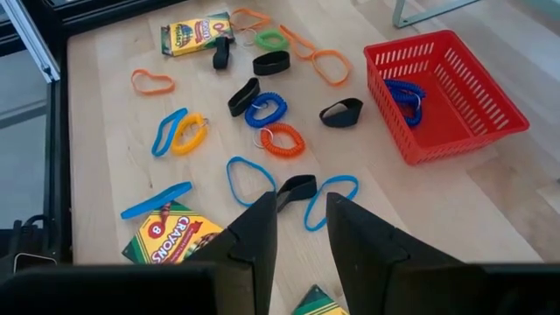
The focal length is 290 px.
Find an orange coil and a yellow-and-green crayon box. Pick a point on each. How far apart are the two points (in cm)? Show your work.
Orange coil: pixel (278, 127), depth ≈ 35.4 cm
Yellow-and-green crayon box: pixel (189, 35), depth ≈ 45.0 cm
Difference across the image ≈ 21.1 cm
Depth difference = 45.0 - 35.4 = 9.6 cm
Total distance = √(difference across the image² + depth difference²) = √(21.1² + 9.6²) = 23.2 cm
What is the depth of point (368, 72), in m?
0.35
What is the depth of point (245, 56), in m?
0.43
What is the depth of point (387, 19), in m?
0.45
